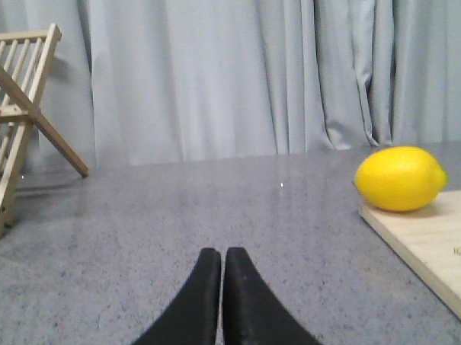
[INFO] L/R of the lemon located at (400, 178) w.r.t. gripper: right
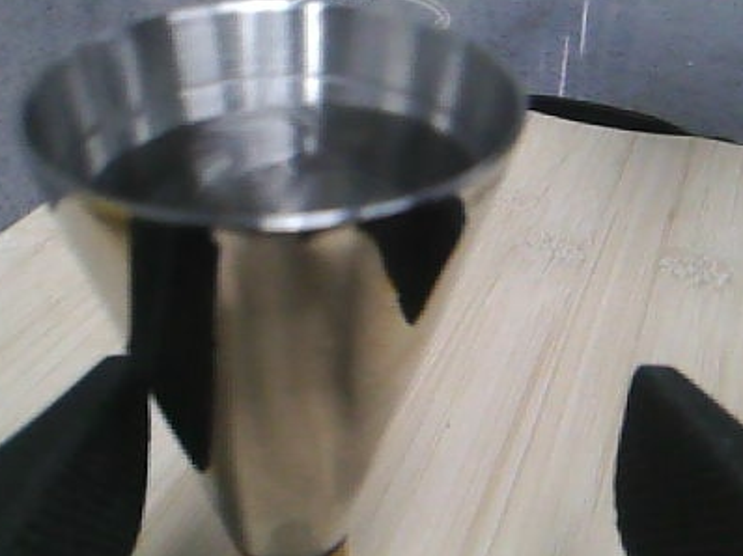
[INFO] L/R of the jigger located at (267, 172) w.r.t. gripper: left
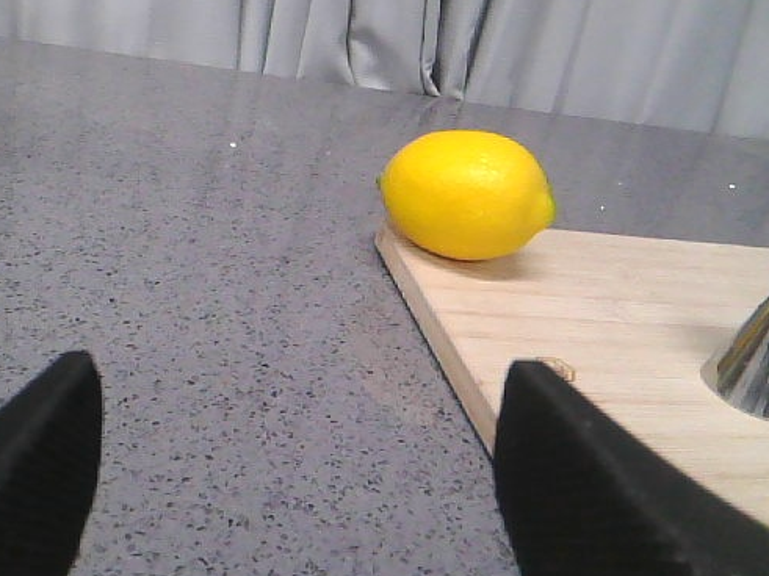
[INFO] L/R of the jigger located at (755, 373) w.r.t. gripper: right
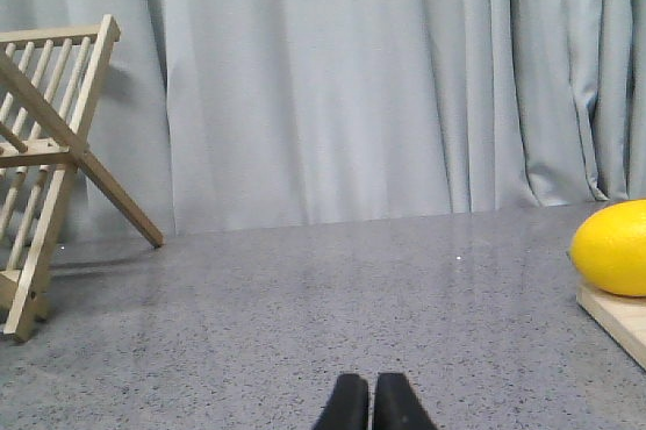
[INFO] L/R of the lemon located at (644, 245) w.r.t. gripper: right
